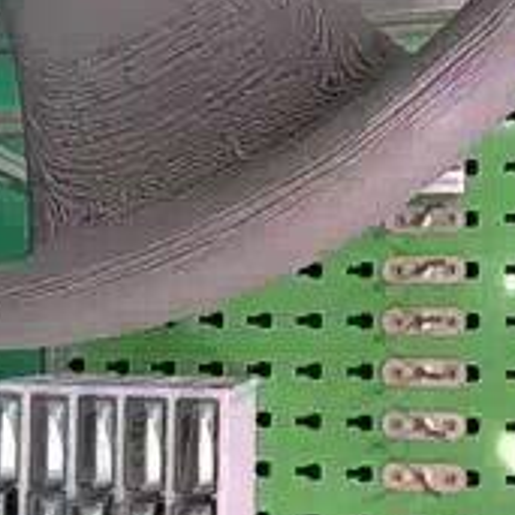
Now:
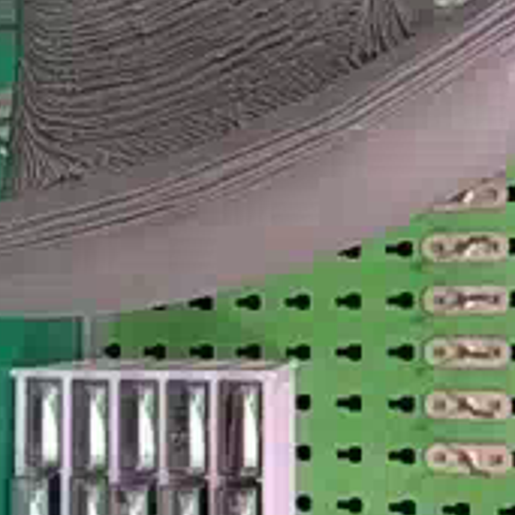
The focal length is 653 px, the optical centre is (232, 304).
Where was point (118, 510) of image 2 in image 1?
out of view
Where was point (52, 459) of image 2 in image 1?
[10, 473]
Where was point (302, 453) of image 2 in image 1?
[261, 469]
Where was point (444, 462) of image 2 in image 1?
[400, 480]
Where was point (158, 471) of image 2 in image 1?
[114, 487]
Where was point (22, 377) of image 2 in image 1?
out of view
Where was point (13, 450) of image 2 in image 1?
out of view
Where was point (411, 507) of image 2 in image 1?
out of view
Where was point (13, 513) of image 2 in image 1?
out of view
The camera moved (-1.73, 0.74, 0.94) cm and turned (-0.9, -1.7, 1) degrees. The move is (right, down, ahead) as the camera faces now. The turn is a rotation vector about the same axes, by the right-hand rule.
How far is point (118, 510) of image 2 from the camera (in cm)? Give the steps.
Match in image 1: out of view, so can't triangulate
Estimated depth ≈ 51.3 cm
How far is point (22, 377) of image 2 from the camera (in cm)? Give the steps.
Match in image 1: out of view, so can't triangulate
Estimated depth ≈ 54.7 cm
